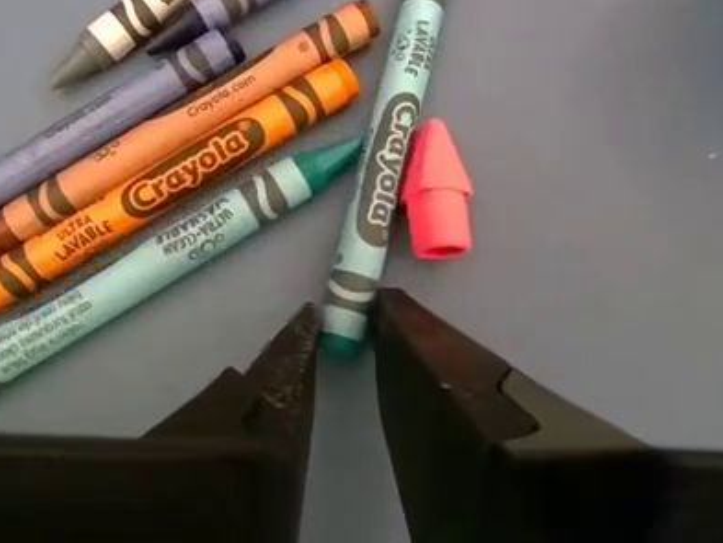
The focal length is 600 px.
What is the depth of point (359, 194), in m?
0.11
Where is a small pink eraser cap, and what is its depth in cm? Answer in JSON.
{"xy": [436, 186], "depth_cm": 10.2}
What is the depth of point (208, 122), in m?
0.11
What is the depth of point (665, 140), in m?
0.11
